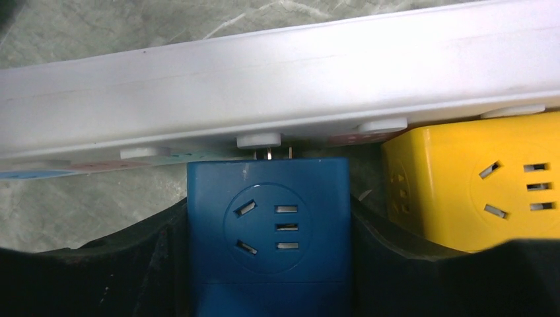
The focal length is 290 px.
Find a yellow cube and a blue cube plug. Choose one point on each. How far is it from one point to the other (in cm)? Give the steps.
Yellow cube: at (473, 171), depth: about 9.4 cm
Blue cube plug: at (271, 267), depth: about 9.9 cm
Gap in the image plane: about 7.5 cm
Depth gap = 9.9 - 9.4 = 0.5 cm
Distance = sqrt(gap in the image plane^2 + depth gap^2) = sqrt(7.5^2 + 0.5^2) = 7.5 cm
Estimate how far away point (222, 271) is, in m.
0.100
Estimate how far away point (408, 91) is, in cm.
8.1
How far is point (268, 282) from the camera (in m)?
0.099
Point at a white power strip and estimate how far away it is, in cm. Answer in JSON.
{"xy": [327, 82], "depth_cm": 8.3}
